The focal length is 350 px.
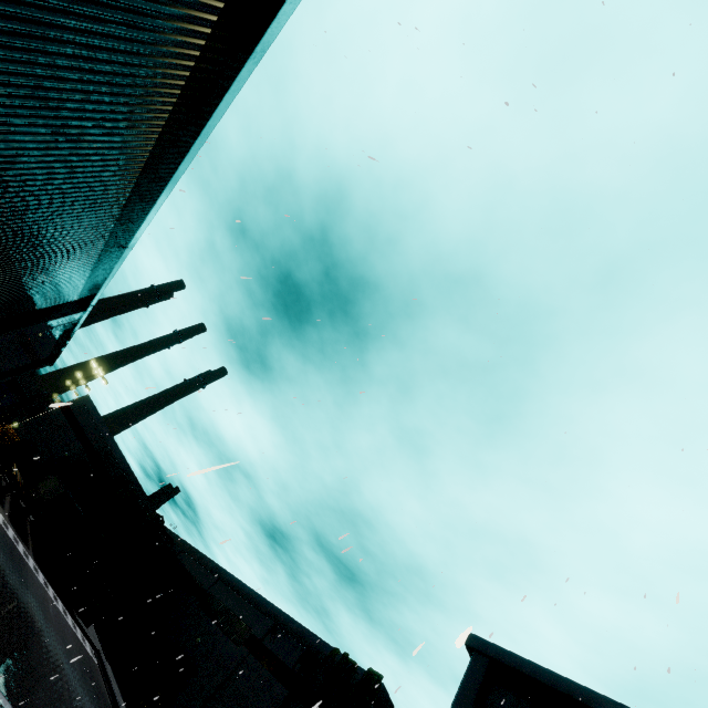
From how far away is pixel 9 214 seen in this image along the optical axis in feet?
9.43

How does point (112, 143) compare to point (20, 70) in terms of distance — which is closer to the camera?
point (20, 70)

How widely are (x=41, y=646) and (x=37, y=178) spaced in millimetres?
25045

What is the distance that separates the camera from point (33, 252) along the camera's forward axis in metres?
3.75

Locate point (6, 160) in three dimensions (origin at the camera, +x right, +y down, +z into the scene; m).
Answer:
(-2.24, -1.24, 2.28)

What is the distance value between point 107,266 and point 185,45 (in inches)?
135

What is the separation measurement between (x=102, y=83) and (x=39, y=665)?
2374cm

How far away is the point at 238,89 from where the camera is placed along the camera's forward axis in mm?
2049

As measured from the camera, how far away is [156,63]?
2.00 metres

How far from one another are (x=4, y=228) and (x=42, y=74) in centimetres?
195

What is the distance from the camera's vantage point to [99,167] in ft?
9.00

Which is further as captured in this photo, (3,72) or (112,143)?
(112,143)

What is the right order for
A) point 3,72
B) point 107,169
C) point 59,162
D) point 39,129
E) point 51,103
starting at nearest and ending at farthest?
1. point 3,72
2. point 51,103
3. point 39,129
4. point 59,162
5. point 107,169

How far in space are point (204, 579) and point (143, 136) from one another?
45.6 metres

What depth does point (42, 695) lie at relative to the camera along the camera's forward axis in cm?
1386

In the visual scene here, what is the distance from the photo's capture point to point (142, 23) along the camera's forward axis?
1738mm

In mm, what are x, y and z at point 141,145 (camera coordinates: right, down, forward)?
(-1614, -1581, 2684)

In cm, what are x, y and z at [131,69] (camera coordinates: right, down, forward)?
(-124, -159, 197)

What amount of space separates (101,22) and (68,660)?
30754mm

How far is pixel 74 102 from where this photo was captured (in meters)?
2.04

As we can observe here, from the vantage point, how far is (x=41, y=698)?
44.5ft

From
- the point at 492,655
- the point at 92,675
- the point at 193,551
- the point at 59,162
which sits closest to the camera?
the point at 59,162

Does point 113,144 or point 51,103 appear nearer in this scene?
point 51,103
